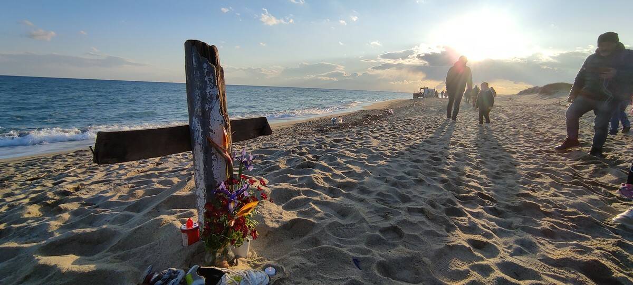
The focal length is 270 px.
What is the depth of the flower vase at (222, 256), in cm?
188.5
